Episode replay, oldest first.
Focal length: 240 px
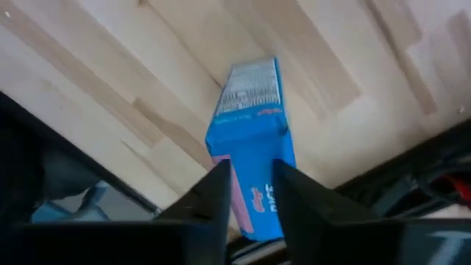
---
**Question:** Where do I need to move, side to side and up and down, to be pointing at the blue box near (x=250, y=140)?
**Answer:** You point straight at the blue box near (x=250, y=140) after moving 3 mm left and 14 mm up.

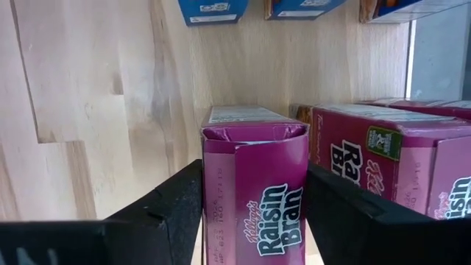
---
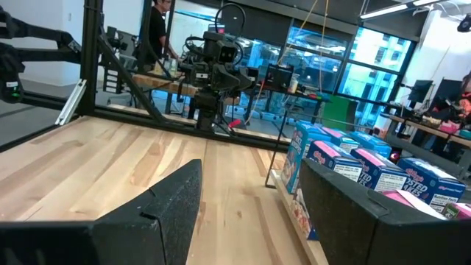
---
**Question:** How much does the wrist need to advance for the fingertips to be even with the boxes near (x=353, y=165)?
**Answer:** Along where the gripper points, the separation between its tips and the boxes near (x=353, y=165) is 169 mm.

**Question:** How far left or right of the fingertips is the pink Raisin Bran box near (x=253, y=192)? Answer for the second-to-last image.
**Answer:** Compared with the fingertips, the pink Raisin Bran box near (x=253, y=192) sits off to the side by 3 mm left.

